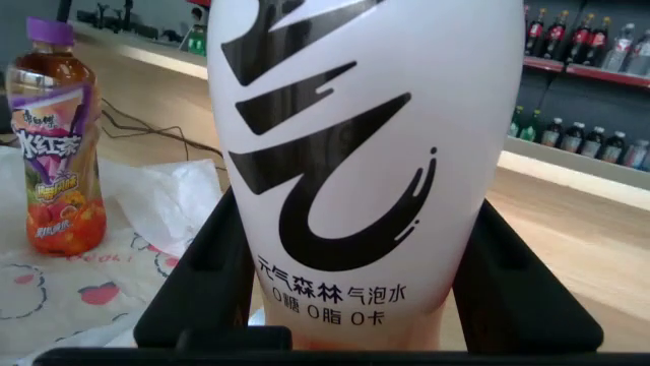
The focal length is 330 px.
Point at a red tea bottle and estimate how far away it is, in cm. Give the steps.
Position in the image: (59, 153)
Edge pixels: (42, 21), (75, 254)
Size in the image = √((75 - 42)² + (254 - 21)²) = 235 px
Real size ≈ 21.6 cm
Distance from the camera = focal length · real size / size in the image = 330 · 21.6 / 235 = 30.3 cm
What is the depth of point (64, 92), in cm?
27.8
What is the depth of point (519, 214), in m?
0.47
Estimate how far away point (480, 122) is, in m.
0.06
